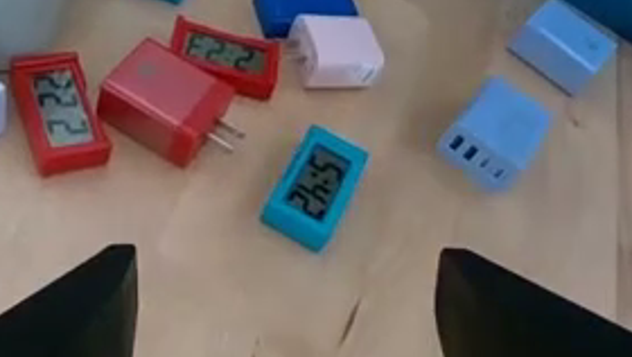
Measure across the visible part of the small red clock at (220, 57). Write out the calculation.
True size ≈ 6.3 cm
Edge pixels: (169, 44), (276, 73)
Apparent size = √((276 − 169)² + (73 − 44)²) = 111 px
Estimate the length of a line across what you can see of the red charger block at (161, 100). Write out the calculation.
True size ≈ 5.9 cm
Edge pixels: (112, 71), (212, 131)
Apparent size = √((212 − 112)² + (131 − 71)²) = 117 px
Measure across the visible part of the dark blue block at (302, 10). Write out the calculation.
True size ≈ 6.5 cm
Edge pixels: (256, 10), (357, 10)
Apparent size = 357 − 256 = 101 px
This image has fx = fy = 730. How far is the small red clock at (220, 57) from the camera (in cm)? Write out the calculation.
Depth = focal length × true size / apparent size = 730 × 6.3 / 111 = 41.4 cm
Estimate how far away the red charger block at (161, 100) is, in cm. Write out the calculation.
Depth = focal length × true size / apparent size = 730 × 5.9 / 117 = 36.8 cm
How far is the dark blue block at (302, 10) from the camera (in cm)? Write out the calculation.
Depth = focal length × true size / apparent size = 730 × 6.5 / 101 = 47.0 cm
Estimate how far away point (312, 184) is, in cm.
37.4
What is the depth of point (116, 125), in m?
0.375
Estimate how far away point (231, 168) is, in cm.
38.3
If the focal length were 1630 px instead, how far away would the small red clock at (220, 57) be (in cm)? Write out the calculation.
Depth = focal length × true size / apparent size = 1630 × 6.3 / 111 = 92.5 cm
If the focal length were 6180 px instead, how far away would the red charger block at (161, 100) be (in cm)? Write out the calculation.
Depth = focal length × true size / apparent size = 6180 × 5.9 / 117 = 311.6 cm
